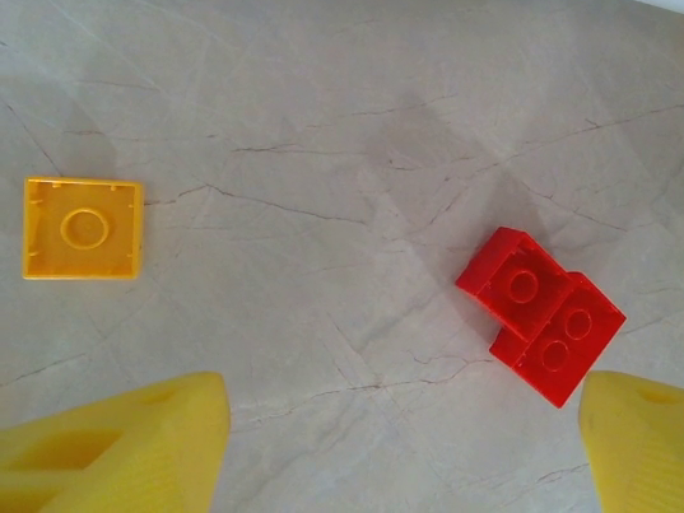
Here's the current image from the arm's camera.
Q1. Please work out how wide the red lego brick located at <513, 278> is. In metres, please. Round it. Tell me briefly.
A1. Looks like 0.04 m.

Q2. Which of the two, the yellow tile located at <83, 223> or the red lego brick located at <513, 278>, is further from the camera? Answer in a sentence.
A2. The red lego brick is more distant.

Q3. Roughly how far is the red lego brick located at <513, 278> from the yellow tile located at <83, 223> in the actual scene? In metres, please. Round it. Answer in a sentence.
A3. The distance is about 0.15 m.

